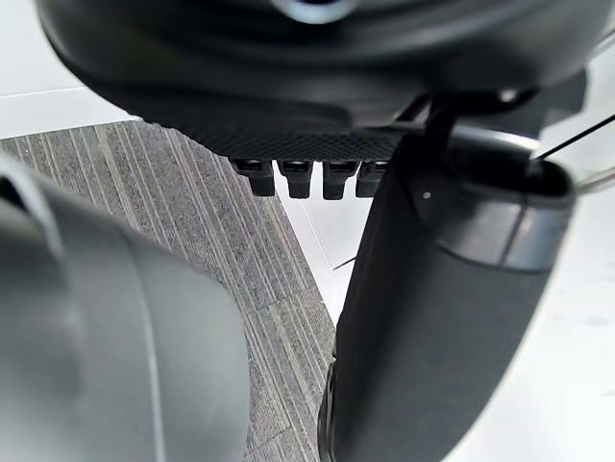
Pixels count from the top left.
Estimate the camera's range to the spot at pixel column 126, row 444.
9.6 cm.
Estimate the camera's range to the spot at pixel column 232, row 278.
56.5 cm.
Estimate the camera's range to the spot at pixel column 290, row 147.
7.7 cm.
